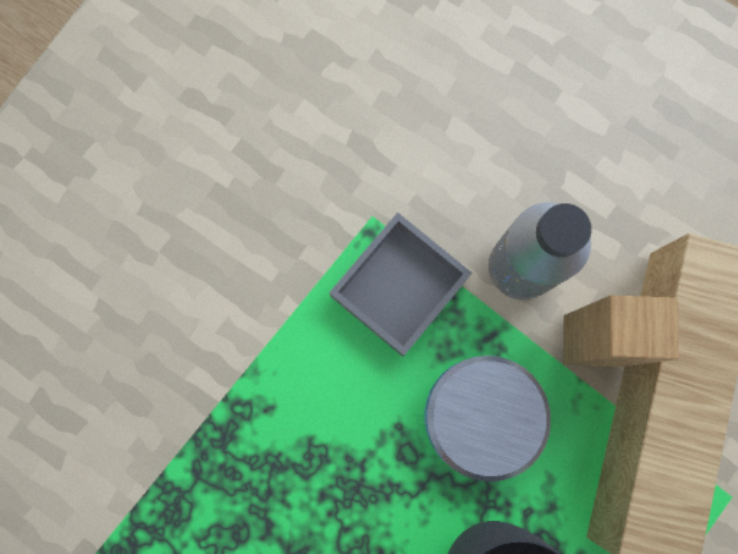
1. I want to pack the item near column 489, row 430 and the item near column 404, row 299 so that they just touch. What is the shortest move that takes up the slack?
2.9 cm
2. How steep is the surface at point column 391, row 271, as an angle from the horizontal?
0°
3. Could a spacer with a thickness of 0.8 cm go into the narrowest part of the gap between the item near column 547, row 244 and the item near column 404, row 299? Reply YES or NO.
YES
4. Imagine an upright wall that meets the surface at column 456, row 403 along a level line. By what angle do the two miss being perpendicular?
0°
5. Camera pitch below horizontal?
81°
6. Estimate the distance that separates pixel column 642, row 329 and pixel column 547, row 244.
7.6 cm
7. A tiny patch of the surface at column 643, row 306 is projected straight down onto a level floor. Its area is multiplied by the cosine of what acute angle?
0°
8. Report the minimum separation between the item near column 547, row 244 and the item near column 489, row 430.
4.8 cm
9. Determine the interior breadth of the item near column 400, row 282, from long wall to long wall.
6.0 cm
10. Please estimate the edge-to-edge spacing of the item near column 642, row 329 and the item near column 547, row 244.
2.1 cm
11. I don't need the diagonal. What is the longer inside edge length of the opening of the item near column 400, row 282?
6.8 cm
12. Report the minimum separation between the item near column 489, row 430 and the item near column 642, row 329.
2.8 cm
